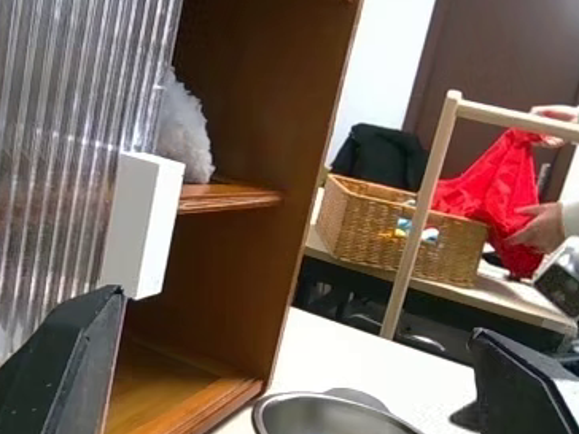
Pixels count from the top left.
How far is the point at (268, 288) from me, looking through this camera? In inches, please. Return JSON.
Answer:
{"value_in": 19.8}
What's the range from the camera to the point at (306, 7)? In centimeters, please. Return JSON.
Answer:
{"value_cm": 46.5}
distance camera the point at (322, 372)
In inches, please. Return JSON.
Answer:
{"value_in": 24.2}
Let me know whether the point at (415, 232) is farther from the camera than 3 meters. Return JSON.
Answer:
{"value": false}
